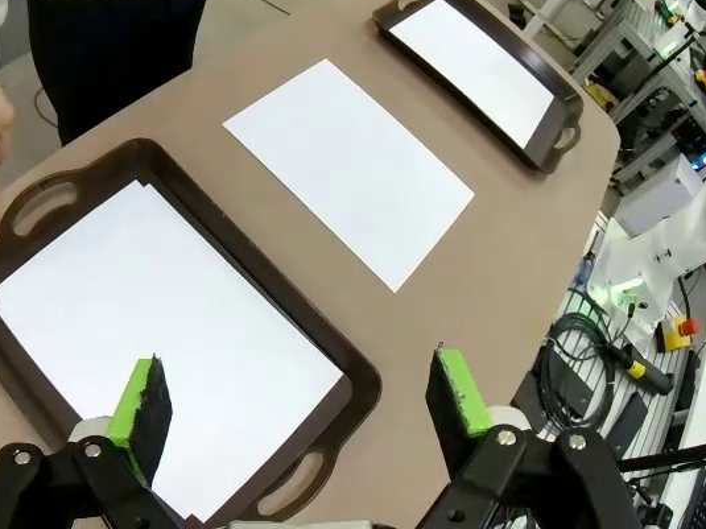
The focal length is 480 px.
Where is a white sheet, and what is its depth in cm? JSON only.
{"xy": [354, 165], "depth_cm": 61.2}
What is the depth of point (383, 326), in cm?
52.4
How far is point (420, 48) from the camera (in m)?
0.749
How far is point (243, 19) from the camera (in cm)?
201.7
